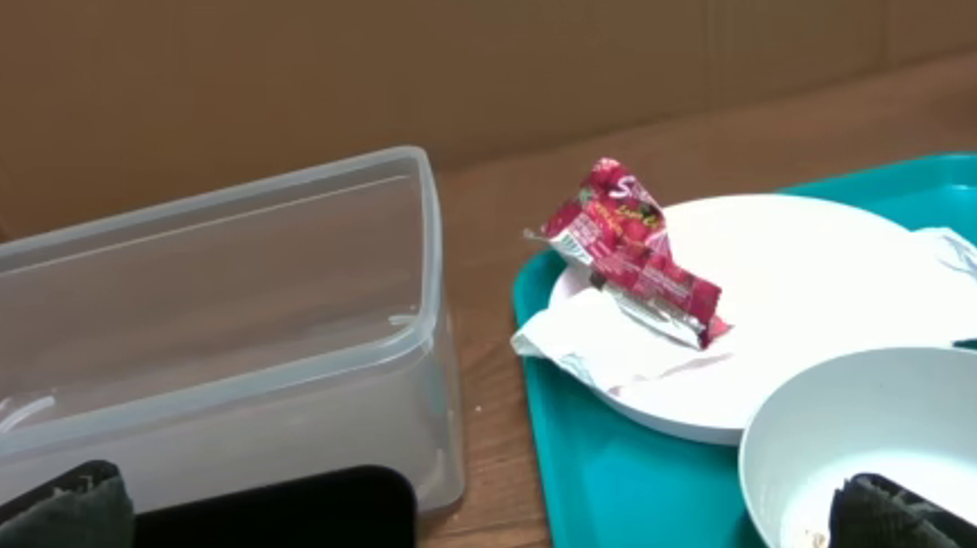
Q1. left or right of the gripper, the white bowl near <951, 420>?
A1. right

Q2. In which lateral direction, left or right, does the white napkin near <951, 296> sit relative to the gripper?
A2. right

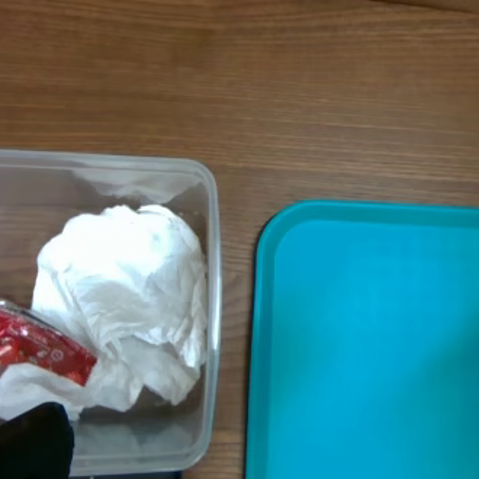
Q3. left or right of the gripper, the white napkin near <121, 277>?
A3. left

